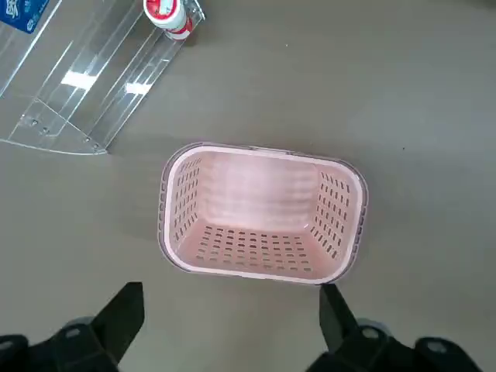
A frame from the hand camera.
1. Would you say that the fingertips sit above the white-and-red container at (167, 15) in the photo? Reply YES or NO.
NO
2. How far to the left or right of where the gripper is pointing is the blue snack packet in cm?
Left by 24.8 centimeters
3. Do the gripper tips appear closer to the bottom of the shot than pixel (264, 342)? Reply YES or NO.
NO
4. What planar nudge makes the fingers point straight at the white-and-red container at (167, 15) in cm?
Left by 11.4 centimeters, up by 26.6 centimeters
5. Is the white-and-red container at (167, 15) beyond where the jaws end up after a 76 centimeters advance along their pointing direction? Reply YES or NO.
NO
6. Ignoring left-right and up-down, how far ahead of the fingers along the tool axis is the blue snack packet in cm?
20.2 centimeters
